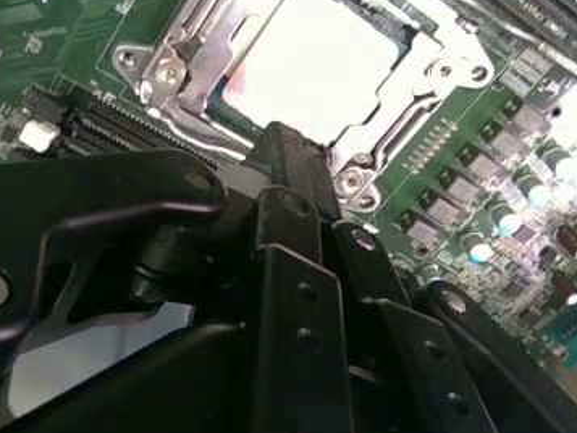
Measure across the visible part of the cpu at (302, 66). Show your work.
Real span ≈ 4.3 cm
Edges: (260, 34), (367, 115)
Span in the image = √((367 - 260)² + (115 - 34)²) = 134 px
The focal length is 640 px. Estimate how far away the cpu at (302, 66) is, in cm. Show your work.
Depth = focal length · real span / span in the image = 640 · 4.3 / 134 = 20.5 cm
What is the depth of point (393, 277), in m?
0.117
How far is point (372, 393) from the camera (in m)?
0.090
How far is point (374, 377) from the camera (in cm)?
9.4
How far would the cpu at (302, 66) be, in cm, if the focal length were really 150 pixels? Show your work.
Depth = focal length · real span / span in the image = 150 · 4.3 / 134 = 4.8 cm
